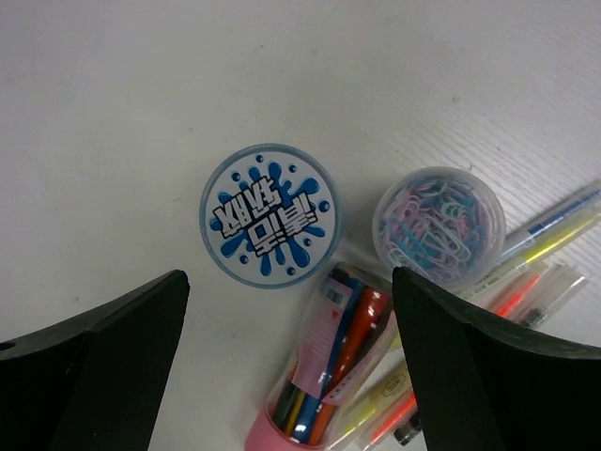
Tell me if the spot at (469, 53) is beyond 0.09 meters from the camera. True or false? True
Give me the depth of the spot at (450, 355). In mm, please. Approximately 90 millimeters
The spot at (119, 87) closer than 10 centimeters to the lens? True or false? False
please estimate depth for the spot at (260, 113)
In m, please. Approximately 0.229 meters
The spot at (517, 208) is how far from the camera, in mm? Approximately 210 millimeters
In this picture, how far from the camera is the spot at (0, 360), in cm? Approximately 6.3 centimeters
